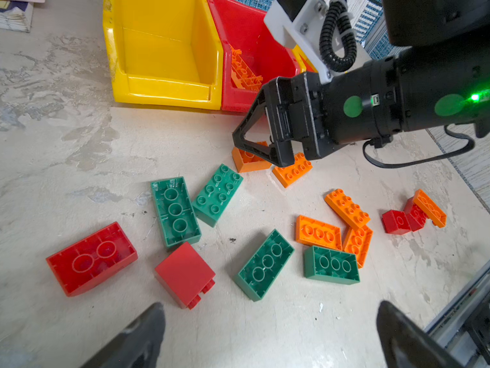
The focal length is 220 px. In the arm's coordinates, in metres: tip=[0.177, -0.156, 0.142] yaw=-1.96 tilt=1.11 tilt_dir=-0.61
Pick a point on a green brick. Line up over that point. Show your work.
Green brick: pixel (257, 274)
Going straight down, the gripper lands at: (209, 329)
Error right in the picture ≈ 0.040 m
Error up in the picture ≈ 0.043 m
Picture right, in the arm's axes = (cos(yaw), sin(yaw)) = (cos(-1.96), sin(-1.96)) = (-0.379, -0.925)
Picture up, in the arm's axes = (-sin(yaw), cos(yaw)) = (0.925, -0.379)
Move = error right × picture right + error up × picture up = 0.040 × (-0.379, -0.925) + 0.043 × (0.925, -0.379) = (0.025, -0.053) m
New position = tip + move = (0.177, -0.156) + (0.025, -0.053) = (0.202, -0.209) m
Length of the move = √(0.025² + (-0.053)²) = 0.059 m
Lined up already (within 0.02 m)? 0.059 ≥ 0.02, so no
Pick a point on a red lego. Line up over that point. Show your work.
Red lego: pixel (86, 263)
Going straight down, the gripper lands at: (209, 329)
Error right in the picture ≈ -0.102 m
Error up in the picture ≈ 0.038 m
Picture right, in the arm's axes = (cos(yaw), sin(yaw)) = (cos(-1.96), sin(-1.96)) = (-0.379, -0.925)
Picture up, in the arm's axes = (-sin(yaw), cos(yaw)) = (0.925, -0.379)
Move = error right × picture right + error up × picture up = -0.102 × (-0.379, -0.925) + 0.038 × (0.925, -0.379) = (0.074, 0.080) m
New position = tip + move = (0.177, -0.156) + (0.074, 0.080) = (0.251, -0.076) m
Length of the move = √(0.074² + 0.080²) = 0.109 m
Lined up already (within 0.02 m)? 0.109 ≥ 0.02, so no
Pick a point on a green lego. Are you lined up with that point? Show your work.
Green lego: pixel (328, 265)
Going straight down, the gripper lands at: (209, 329)
Error right in the picture ≈ 0.126 m
Error up in the picture ≈ 0.059 m
Picture right, in the arm's axes = (cos(yaw), sin(yaw)) = (cos(-1.96), sin(-1.96)) = (-0.379, -0.925)
Picture up, in the arm's axes = (-sin(yaw), cos(yaw)) = (0.925, -0.379)
Move = error right × picture right + error up × picture up = 0.126 × (-0.379, -0.925) + 0.059 × (0.925, -0.379) = (0.007, -0.139) m
New position = tip + move = (0.177, -0.156) + (0.007, -0.139) = (0.184, -0.295) m
Length of the move = √(0.007² + (-0.139)²) = 0.139 m
Lined up (within 0.02 m)? 0.139 ≥ 0.02, so no
